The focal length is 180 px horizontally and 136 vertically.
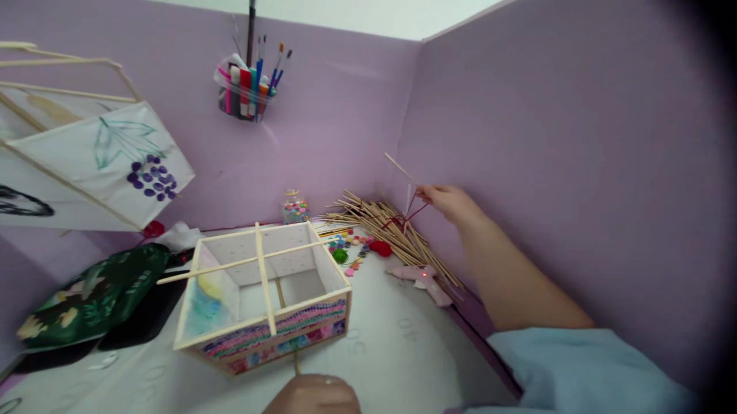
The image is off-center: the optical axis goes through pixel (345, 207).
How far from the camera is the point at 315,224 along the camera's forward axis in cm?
62.3

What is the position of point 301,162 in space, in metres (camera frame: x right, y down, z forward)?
(-0.125, -0.170, 0.514)

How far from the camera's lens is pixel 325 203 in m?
0.626

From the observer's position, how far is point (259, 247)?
27.1 centimetres

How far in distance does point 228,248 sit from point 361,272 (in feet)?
0.970

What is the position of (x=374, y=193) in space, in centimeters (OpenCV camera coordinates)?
(10.5, -6.2, 63.4)

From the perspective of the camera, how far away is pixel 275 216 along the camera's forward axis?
56.1 cm

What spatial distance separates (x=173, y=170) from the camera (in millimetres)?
346

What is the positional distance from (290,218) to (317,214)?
0.135m

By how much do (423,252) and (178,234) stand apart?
701mm

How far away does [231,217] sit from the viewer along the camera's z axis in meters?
0.559

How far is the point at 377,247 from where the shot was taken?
49.6 centimetres

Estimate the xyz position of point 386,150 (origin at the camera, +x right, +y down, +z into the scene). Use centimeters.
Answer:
(12.3, -22.6, 54.3)

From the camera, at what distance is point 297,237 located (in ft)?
1.189

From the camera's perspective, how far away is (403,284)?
1.347ft

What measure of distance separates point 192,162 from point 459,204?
0.647 m

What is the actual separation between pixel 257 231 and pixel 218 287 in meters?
0.135

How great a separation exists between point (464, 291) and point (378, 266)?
192 mm
